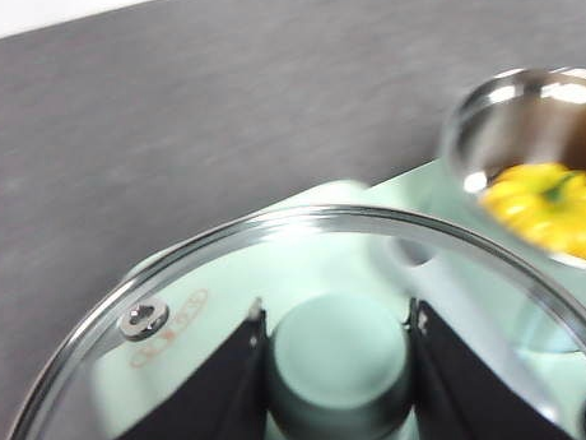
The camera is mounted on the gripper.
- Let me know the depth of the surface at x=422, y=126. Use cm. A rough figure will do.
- Somewhere near 53 centimetres.
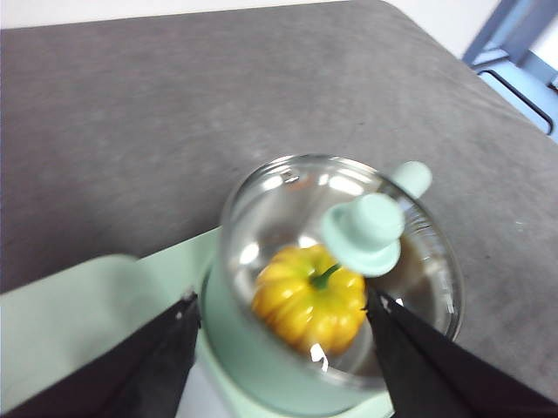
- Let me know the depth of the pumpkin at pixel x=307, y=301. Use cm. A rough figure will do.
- Somewhere near 26 centimetres.
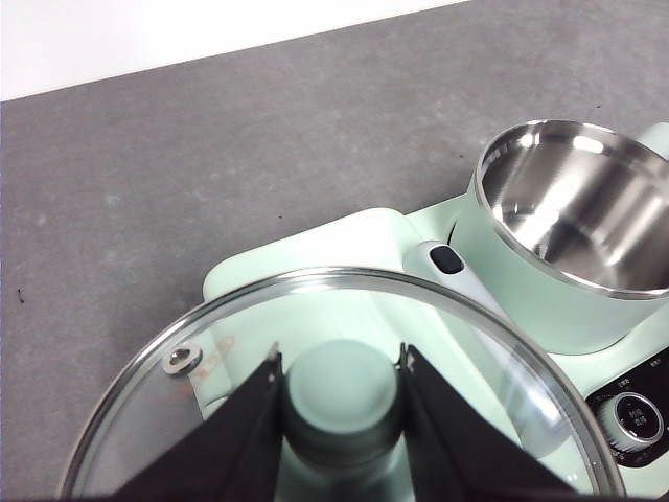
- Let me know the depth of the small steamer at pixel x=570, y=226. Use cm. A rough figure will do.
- Somewhere near 41 centimetres.
